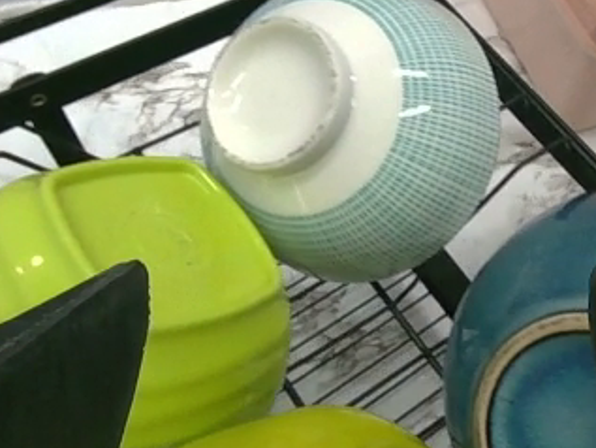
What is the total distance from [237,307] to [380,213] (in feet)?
0.178

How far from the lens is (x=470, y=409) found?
0.189 m

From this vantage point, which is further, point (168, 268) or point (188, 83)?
point (188, 83)

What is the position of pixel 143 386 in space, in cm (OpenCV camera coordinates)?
(-3.7, 4.0, 19.1)

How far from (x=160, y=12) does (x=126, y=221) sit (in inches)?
17.49

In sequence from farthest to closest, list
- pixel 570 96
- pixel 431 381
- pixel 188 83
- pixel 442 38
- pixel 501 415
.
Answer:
pixel 188 83
pixel 570 96
pixel 431 381
pixel 442 38
pixel 501 415

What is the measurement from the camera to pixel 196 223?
22.8 cm

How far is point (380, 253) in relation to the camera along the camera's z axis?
0.242 m

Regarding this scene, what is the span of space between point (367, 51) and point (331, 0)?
0.070 ft

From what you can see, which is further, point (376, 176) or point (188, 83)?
point (188, 83)

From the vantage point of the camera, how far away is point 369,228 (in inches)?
9.23

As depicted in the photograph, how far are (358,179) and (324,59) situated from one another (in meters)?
0.038

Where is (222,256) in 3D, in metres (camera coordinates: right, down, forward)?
(-0.021, 0.009, 0.222)

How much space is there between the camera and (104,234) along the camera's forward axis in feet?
0.680

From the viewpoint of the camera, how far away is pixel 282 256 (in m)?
0.249

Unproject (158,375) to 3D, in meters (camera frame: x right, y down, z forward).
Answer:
(-0.034, 0.038, 0.193)

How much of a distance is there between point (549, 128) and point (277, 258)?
0.108 metres

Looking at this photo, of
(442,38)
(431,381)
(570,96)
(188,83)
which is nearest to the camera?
(442,38)

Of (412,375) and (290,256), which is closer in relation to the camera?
(290,256)

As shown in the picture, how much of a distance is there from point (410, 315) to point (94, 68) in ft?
0.935

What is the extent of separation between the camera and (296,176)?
0.757 ft

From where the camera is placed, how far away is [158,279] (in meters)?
0.205

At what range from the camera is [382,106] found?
0.222 m
